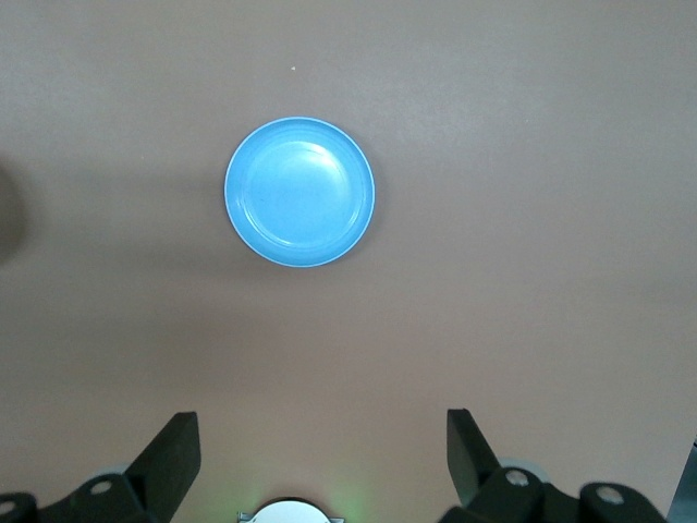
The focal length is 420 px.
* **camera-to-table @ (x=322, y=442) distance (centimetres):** 69
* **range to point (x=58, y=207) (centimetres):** 57
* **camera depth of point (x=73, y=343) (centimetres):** 63
